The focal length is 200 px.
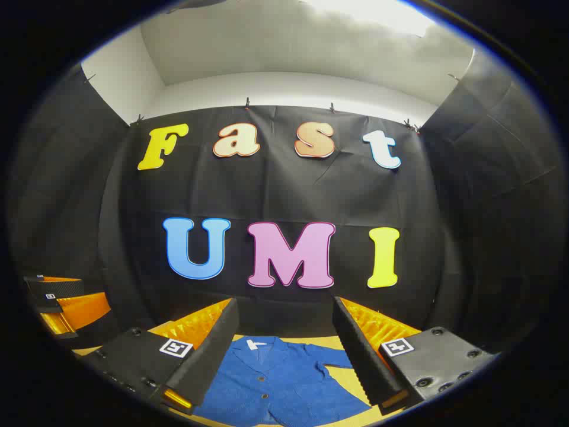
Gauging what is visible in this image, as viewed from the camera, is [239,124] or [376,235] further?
[239,124]

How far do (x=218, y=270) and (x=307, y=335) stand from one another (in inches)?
20.15

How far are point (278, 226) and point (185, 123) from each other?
0.846 meters

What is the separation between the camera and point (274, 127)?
0.887 m

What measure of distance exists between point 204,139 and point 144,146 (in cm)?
35.0

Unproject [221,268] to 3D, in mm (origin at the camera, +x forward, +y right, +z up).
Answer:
(721, -258, -258)

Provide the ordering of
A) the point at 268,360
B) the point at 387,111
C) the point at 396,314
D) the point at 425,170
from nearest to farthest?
1. the point at 268,360
2. the point at 396,314
3. the point at 425,170
4. the point at 387,111

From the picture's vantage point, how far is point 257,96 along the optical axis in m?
1.034

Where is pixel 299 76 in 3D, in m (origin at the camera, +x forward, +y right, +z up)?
(1.111, 0.113, 1.225)

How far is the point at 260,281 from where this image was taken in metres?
0.707

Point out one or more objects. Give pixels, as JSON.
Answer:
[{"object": "yellow table", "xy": [355, 388]}]

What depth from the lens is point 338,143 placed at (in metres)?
0.878

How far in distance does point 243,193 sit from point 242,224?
152mm

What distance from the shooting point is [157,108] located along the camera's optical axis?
861 mm

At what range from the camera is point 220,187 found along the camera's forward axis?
0.793 m

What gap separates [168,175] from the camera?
0.800 meters

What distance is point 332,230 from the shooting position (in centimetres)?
74.2

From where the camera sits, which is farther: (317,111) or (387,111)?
(387,111)
